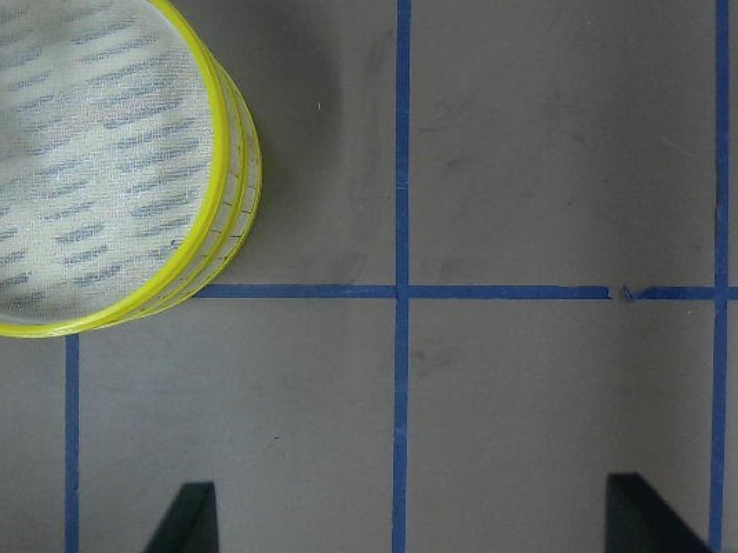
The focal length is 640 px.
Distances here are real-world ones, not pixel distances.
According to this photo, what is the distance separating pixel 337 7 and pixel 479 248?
0.677 ft

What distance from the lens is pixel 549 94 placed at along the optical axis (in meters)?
0.466

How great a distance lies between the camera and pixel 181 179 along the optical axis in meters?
0.381

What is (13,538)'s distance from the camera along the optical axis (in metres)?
0.480

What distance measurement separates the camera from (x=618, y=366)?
479 millimetres

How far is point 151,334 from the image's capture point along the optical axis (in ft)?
1.551

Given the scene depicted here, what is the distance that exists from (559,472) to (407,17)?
14.02 inches

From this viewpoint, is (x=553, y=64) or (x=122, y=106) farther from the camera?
(x=553, y=64)

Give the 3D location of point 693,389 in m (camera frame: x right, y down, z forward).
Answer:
(0.242, 0.084, 0.481)

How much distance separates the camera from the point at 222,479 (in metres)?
0.480

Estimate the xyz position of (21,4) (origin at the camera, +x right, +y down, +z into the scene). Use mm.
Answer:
(-206, -161, 369)

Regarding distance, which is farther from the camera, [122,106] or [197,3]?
[197,3]

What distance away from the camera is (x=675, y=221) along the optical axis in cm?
47.3

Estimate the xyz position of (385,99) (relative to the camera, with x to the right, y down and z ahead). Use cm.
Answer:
(1.2, -13.0, 46.5)

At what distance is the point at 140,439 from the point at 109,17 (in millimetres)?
295

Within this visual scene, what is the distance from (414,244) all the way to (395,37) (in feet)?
0.502

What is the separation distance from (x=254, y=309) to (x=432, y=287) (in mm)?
133

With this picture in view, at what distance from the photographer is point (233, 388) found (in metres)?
0.476

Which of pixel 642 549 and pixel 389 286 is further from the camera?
pixel 389 286

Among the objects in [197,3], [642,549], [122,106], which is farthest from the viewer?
[197,3]

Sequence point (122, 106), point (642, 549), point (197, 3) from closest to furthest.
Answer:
1. point (642, 549)
2. point (122, 106)
3. point (197, 3)

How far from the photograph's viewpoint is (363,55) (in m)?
0.463

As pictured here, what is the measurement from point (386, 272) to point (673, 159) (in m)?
0.228
